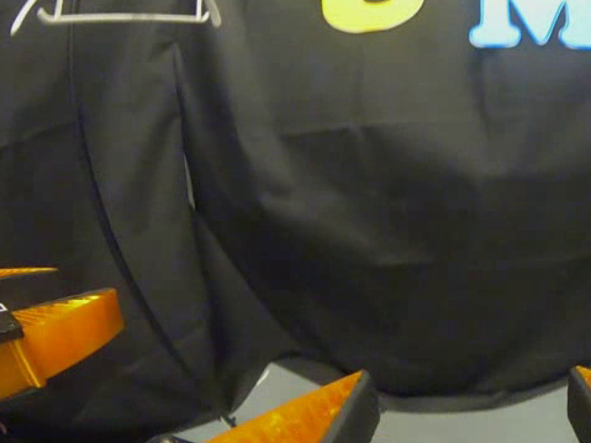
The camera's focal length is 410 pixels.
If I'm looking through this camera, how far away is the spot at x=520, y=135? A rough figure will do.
730 millimeters, roughly.

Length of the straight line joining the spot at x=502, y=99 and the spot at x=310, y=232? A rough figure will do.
Estimated: 573 millimeters.

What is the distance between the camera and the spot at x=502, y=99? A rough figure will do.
It's roughly 723 millimeters from the lens.

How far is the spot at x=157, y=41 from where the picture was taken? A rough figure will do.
Looks like 1032 millimeters.

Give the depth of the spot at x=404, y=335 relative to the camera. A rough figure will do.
The camera is 1031 millimeters from the spot at x=404, y=335.

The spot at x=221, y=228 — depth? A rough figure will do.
Around 1201 millimeters.

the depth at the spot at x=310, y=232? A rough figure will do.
It's 981 millimeters away.

